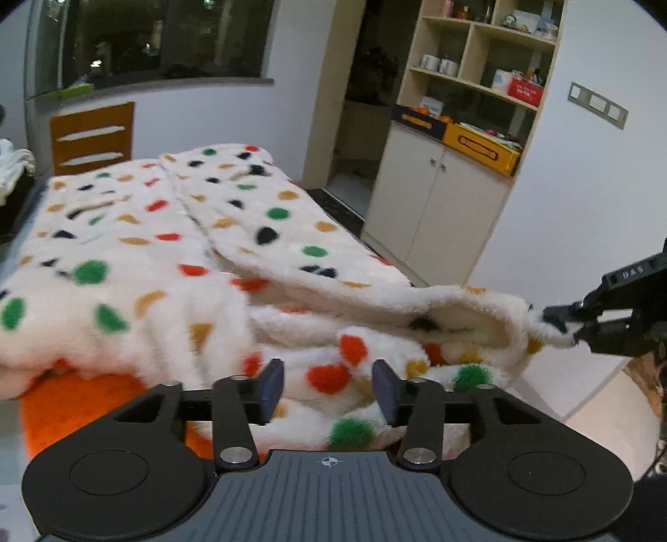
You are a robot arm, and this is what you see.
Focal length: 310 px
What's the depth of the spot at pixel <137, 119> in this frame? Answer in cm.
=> 145.0
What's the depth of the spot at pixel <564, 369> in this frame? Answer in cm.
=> 103.5
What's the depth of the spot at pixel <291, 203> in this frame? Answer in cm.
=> 54.0
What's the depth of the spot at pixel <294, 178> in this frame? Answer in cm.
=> 242.3
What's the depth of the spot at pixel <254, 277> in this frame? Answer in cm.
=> 33.9
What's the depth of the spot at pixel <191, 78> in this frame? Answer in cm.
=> 149.2
